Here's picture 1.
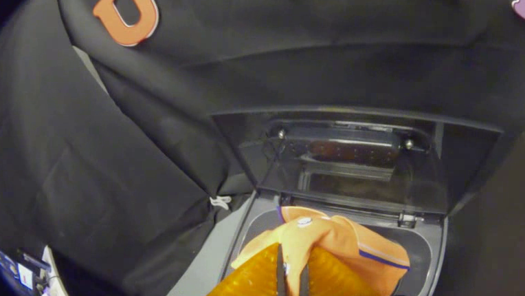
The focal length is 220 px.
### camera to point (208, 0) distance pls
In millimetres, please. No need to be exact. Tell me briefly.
Around 410 millimetres.

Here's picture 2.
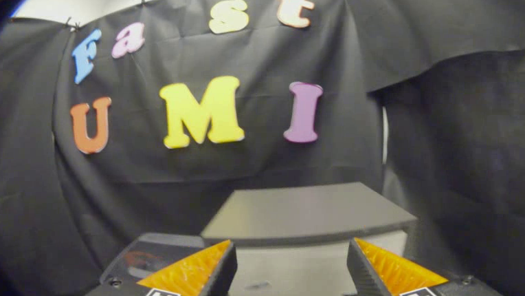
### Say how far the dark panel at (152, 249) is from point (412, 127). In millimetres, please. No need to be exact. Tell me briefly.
Around 1057 millimetres.

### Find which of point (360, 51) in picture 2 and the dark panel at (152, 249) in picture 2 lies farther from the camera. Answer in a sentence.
Point (360, 51) in picture 2 is deeper.

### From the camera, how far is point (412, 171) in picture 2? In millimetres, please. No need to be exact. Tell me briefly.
Close to 680 millimetres.

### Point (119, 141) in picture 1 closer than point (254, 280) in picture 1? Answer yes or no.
No.

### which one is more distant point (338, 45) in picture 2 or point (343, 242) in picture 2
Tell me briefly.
Probably point (338, 45) in picture 2.

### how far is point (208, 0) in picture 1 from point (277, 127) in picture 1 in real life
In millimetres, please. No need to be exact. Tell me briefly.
Roughly 438 millimetres.

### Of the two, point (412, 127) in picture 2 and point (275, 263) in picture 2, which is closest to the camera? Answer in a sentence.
That would be point (275, 263) in picture 2.

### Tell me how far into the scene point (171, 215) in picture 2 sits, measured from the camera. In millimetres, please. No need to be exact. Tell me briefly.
991 millimetres.

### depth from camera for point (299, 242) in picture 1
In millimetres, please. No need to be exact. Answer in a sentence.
That's 118 millimetres.

